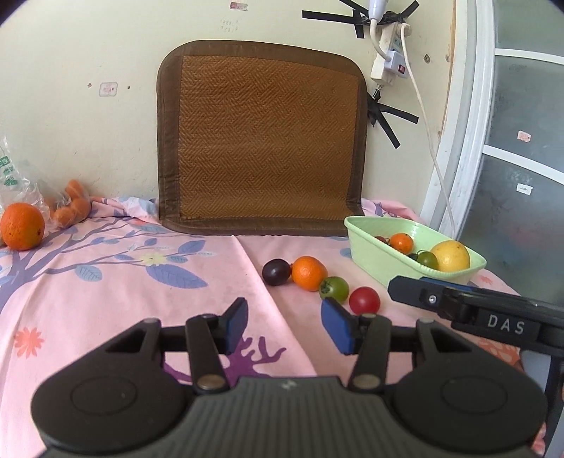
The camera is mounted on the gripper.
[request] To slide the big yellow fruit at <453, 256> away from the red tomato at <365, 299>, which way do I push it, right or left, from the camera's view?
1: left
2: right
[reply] 2: right
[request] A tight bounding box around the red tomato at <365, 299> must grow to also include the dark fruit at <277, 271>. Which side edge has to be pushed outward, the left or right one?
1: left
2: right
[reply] 1: left
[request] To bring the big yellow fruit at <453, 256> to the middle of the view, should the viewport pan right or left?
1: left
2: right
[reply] 2: right
